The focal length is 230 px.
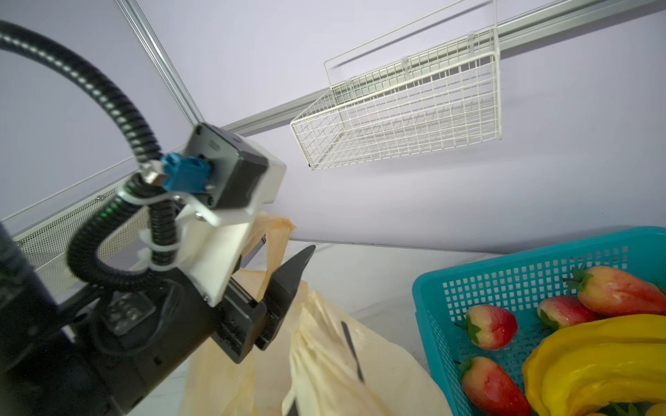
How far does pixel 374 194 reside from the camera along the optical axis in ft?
1.898

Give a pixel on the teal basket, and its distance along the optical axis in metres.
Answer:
[427,324], 0.330 metres

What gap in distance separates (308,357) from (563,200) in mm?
531

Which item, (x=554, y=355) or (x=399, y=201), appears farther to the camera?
(x=399, y=201)

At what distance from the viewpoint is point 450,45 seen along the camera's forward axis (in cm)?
33.6

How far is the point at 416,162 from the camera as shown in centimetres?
48.5

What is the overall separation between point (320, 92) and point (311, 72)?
0.143 feet

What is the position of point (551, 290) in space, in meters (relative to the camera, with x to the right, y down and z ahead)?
(0.347, 0.131, 0.364)

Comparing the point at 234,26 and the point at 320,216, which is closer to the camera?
the point at 234,26

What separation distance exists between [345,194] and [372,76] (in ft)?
0.942

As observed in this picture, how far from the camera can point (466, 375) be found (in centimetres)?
32.0

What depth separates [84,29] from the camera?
1.743ft

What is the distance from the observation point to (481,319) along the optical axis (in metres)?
0.353

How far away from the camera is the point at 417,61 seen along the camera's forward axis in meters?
0.365

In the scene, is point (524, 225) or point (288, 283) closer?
point (288, 283)

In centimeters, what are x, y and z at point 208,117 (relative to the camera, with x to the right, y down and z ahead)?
(-35.5, -23.3, 69.1)

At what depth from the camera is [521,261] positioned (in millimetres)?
355

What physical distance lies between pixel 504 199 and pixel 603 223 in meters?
0.144
